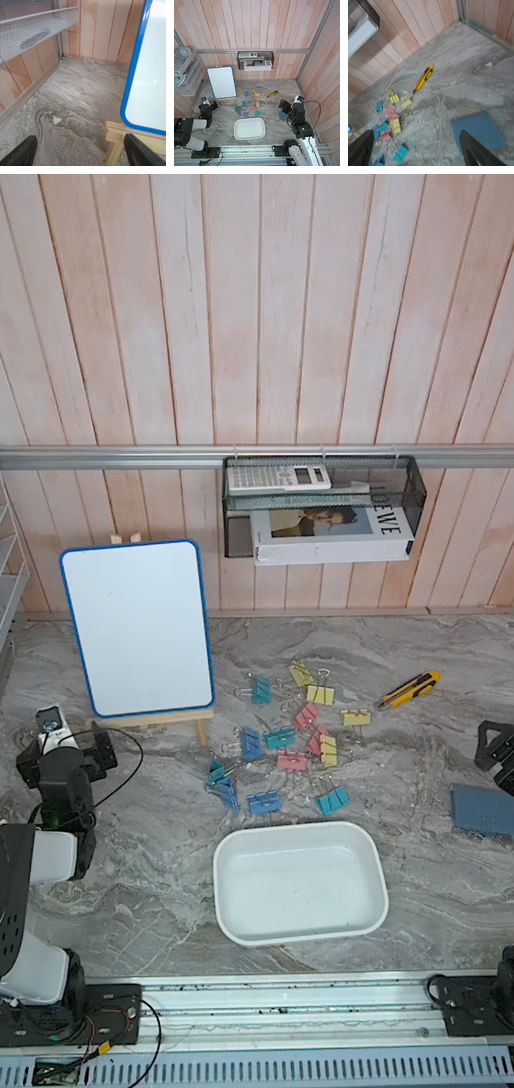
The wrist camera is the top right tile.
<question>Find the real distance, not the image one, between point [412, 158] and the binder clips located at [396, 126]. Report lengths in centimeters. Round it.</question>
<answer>12 cm</answer>
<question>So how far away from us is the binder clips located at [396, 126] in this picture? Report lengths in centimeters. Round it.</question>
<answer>37 cm</answer>
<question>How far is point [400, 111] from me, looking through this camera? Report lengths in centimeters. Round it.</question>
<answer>42 cm</answer>
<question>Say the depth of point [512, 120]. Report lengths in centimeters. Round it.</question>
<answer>27 cm</answer>
